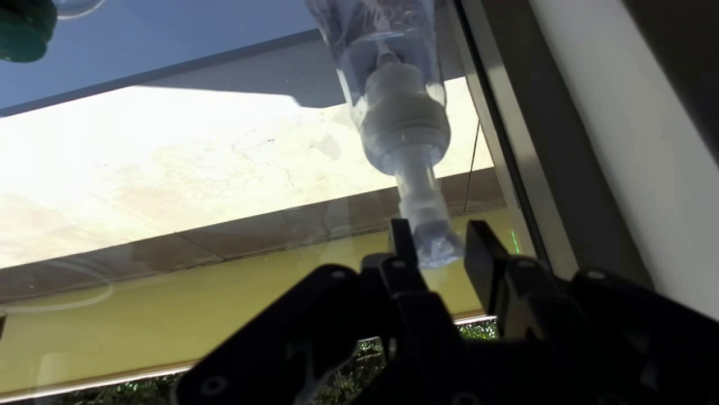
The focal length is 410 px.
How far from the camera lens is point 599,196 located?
250 millimetres

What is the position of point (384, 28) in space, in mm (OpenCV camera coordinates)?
(11, -88, 207)

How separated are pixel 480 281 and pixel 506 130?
0.213 metres

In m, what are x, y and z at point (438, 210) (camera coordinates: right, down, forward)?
(0.032, 0.002, 0.175)

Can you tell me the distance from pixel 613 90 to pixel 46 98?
466 mm

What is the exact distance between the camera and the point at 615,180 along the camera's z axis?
0.790ft

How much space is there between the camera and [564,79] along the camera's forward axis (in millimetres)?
284

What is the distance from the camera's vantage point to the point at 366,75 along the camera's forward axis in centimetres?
20.8

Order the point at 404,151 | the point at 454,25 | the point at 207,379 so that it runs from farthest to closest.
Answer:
the point at 454,25 > the point at 404,151 > the point at 207,379

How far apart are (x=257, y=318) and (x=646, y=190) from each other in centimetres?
20.5

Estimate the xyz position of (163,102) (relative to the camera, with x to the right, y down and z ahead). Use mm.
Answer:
(-248, -127, 515)

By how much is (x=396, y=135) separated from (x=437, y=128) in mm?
19

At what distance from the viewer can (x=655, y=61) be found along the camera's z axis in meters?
0.179

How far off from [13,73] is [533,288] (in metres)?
0.435

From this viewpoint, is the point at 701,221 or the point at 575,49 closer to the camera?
the point at 701,221

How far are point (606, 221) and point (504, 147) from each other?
11.2 centimetres

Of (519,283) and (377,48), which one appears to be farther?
(377,48)

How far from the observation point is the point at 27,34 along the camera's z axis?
16.7 cm

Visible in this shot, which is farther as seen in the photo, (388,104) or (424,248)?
(388,104)

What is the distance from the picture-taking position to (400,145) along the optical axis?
18.9 cm

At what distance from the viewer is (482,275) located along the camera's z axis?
0.492 ft

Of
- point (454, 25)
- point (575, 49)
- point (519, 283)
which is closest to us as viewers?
point (519, 283)

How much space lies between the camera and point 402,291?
10.7 cm
